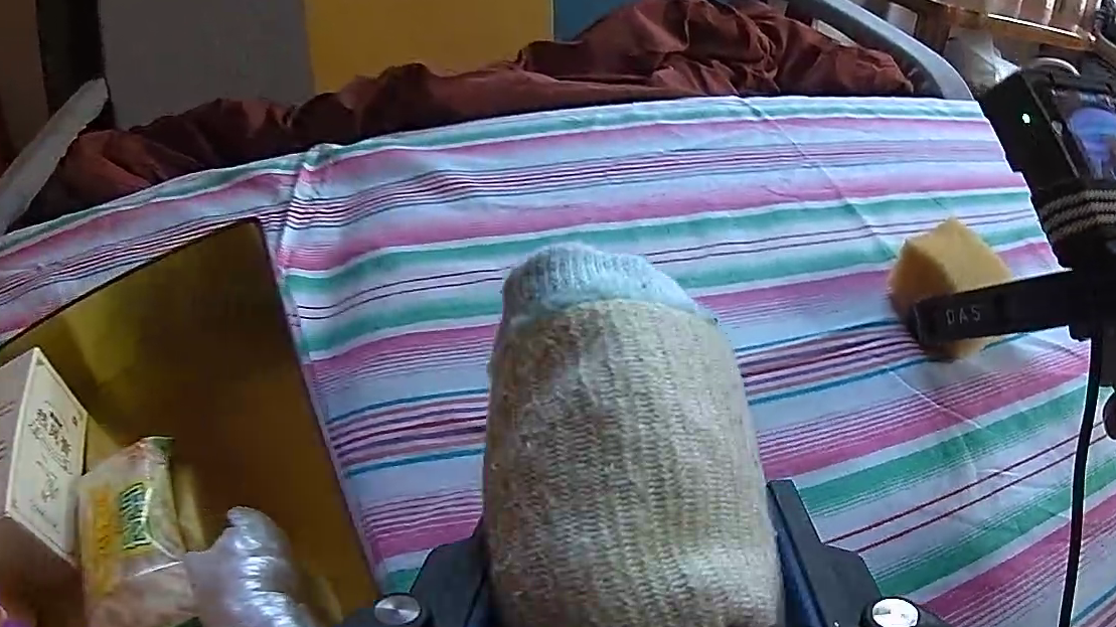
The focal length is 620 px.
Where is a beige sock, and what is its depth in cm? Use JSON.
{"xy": [627, 517], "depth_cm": 8.4}
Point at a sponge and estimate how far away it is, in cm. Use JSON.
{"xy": [946, 259], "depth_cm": 30.4}
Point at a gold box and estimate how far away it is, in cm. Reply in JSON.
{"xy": [185, 349], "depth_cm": 26.1}
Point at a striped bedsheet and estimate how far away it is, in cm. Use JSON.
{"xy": [778, 209], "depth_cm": 38.0}
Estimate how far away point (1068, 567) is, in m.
0.20
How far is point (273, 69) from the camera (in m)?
0.77
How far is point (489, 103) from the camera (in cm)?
44.9
